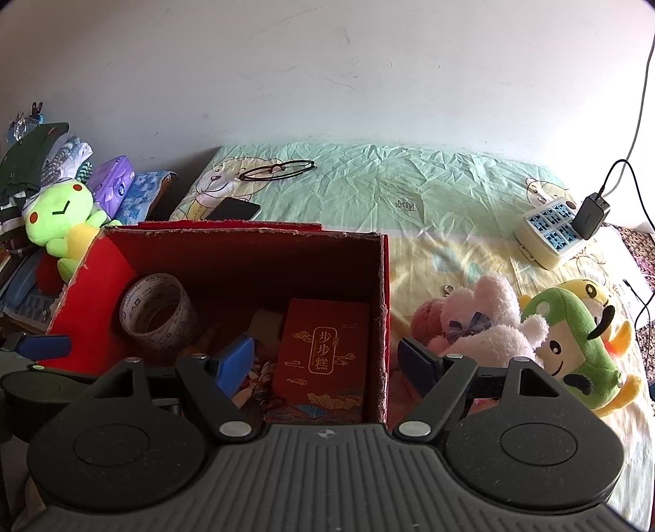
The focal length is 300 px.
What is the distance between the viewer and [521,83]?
0.41 m

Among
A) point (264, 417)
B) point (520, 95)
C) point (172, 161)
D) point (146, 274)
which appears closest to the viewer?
point (264, 417)

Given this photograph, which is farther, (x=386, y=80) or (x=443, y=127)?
(x=443, y=127)

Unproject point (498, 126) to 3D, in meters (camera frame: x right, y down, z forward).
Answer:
(0.343, -0.279, 0.497)

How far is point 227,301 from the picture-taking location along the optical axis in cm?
34.0

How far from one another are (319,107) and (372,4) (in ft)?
0.75

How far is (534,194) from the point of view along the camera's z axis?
1.544 feet

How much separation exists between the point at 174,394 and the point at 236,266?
0.21 m

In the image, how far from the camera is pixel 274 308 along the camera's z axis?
0.33m

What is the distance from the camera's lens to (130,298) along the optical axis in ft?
0.96

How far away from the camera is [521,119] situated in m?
0.47

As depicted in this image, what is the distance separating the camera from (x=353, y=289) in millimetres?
290

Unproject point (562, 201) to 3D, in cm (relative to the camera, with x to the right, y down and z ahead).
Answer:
(41.4, -11.2, 41.4)

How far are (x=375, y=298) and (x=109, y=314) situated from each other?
0.29 metres

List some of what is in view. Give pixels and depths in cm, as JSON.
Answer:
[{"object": "red box", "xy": [383, 287], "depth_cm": 21.1}]

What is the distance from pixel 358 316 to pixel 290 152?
1.309 feet

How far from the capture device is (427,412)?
62mm

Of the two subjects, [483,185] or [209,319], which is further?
[483,185]
